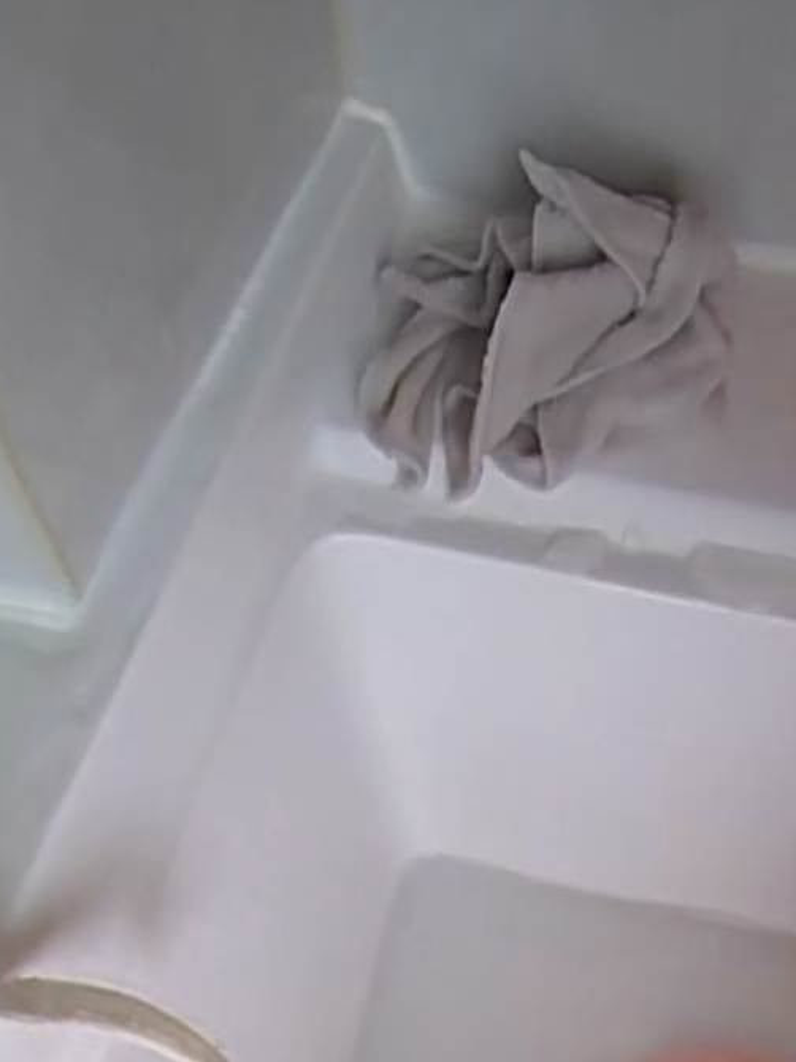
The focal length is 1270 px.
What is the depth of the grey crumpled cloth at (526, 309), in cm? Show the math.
Endpoints: (362, 372), (727, 372)
True span ≈ 10.4 cm
Span in pixels = 727 − 362 = 365 px
Distance from the camera = focal length × true span / span in pixels = 1270 × 10.4 / 365 = 36.2 cm
